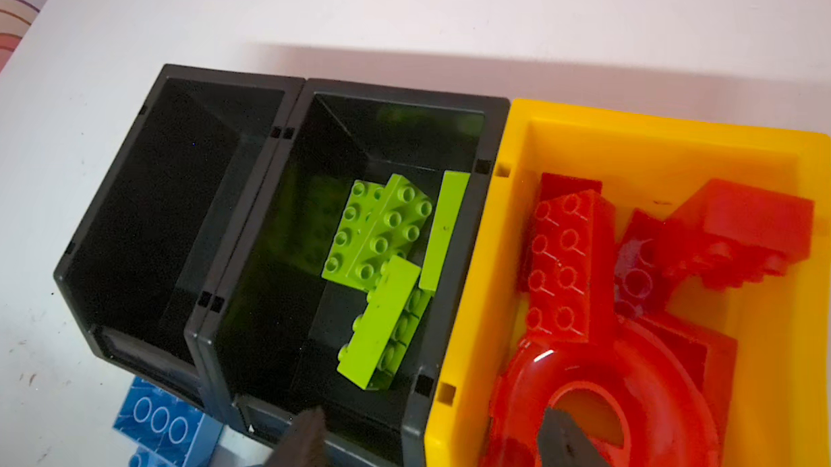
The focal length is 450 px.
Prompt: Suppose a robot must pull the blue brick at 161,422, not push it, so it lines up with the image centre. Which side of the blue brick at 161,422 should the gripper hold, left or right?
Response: right

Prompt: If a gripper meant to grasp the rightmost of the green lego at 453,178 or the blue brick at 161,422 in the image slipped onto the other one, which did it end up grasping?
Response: the blue brick

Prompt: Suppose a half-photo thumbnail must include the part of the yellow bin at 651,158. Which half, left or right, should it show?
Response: right

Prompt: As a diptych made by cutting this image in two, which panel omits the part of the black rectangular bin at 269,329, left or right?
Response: right

